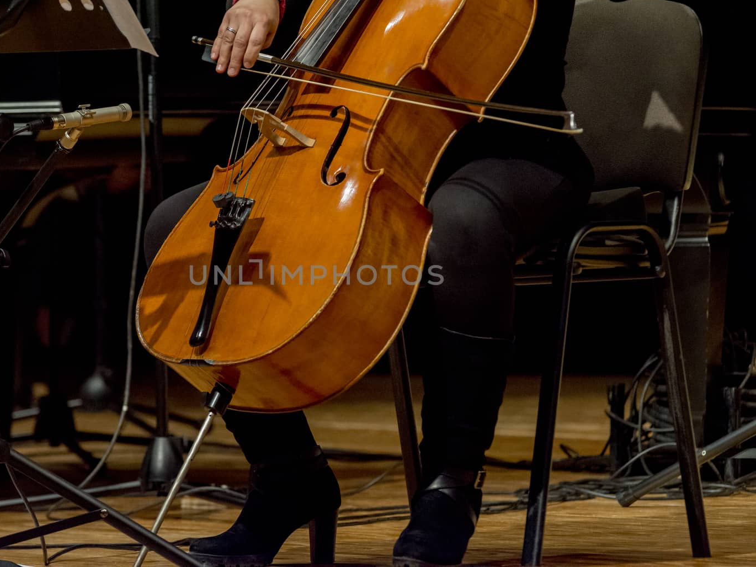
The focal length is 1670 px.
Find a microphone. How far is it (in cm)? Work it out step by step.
Position in the image: (83, 117)
Edge pixels: (27, 125), (131, 110)
Span in pixels = sqrt((131 - 27)**2 + (125 - 110)**2) = 105 px
Physical span ~ 14.9 cm
Depth = focal length * physical span / span in pixels = 1670 * 14.9 / 105 = 237.0 cm
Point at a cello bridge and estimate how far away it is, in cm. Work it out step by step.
Position in the image: (275, 127)
Edge pixels: (241, 110), (311, 146)
Span in pixels = sqrt((311 - 241)**2 + (146 - 110)**2) = 79 px
Physical span ~ 11.3 cm
Depth = focal length * physical span / span in pixels = 1670 * 11.3 / 79 = 238.9 cm
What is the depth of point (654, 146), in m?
2.85
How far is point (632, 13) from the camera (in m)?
2.91
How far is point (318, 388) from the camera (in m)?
2.25
